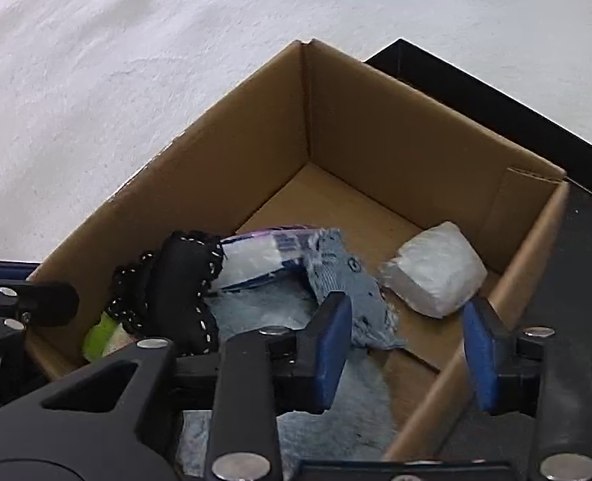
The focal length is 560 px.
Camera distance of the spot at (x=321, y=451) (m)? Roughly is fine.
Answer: 0.19
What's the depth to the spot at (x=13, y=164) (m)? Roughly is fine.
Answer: 0.37
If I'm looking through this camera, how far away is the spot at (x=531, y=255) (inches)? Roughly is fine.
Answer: 8
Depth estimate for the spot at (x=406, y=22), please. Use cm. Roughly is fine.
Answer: 44
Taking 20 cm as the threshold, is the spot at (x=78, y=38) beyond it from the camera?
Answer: Yes
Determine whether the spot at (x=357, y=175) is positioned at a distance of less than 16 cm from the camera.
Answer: No
